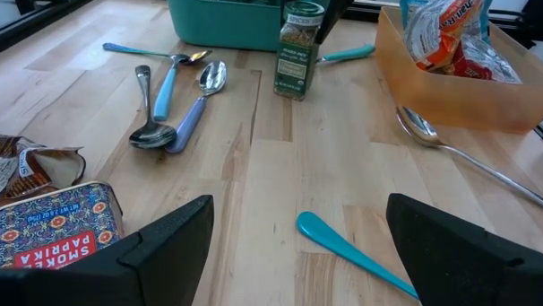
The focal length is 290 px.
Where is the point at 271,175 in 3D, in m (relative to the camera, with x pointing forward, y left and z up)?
(0.277, 0.000, -0.021)

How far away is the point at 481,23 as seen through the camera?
1.394ft

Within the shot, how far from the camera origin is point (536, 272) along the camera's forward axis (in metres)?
0.054

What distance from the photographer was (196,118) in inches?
12.77

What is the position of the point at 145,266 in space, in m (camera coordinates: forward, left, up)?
(0.062, 0.027, -0.024)

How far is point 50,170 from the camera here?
227mm

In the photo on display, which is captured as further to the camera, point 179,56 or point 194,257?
point 179,56

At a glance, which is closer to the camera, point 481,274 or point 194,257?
point 481,274

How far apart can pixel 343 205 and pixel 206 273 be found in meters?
0.128

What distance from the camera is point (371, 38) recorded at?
1.852 ft

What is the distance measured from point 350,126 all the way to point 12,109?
38.0cm

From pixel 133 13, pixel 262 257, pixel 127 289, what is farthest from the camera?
pixel 133 13

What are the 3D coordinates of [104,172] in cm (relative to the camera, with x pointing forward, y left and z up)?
(26.2, 15.1, -1.8)

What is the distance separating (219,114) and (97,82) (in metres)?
0.171

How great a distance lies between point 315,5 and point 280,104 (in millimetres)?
120

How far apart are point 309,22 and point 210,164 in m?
0.189

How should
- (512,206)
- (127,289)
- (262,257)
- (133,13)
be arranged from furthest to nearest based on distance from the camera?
1. (133,13)
2. (512,206)
3. (262,257)
4. (127,289)

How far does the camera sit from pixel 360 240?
0.233m

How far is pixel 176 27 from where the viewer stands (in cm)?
45.6

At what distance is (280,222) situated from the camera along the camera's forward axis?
0.785 feet

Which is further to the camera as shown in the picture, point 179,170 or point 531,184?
point 531,184

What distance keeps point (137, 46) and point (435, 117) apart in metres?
0.443

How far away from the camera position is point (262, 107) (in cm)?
36.0
